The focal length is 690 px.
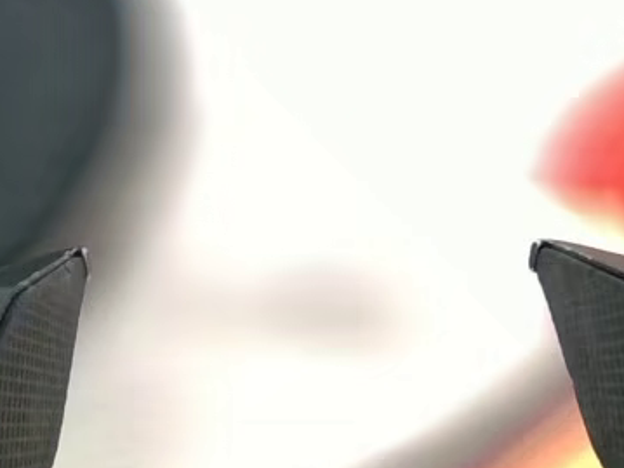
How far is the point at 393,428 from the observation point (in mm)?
192

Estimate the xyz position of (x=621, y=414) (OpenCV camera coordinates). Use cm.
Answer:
(3.7, 2.2, 8.8)

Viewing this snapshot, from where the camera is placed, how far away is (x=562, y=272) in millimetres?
104

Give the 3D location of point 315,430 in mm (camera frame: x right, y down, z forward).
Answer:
(1, 53, 189)

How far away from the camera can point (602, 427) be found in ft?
0.303

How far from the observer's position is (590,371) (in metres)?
0.095

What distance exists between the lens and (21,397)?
75 mm

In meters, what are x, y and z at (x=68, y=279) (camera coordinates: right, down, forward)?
(-0.035, 0.006, 0.095)

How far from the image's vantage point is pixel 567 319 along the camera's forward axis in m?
0.103

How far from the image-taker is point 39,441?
8.1 cm

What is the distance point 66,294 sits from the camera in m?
0.094

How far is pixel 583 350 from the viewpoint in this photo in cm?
9.8
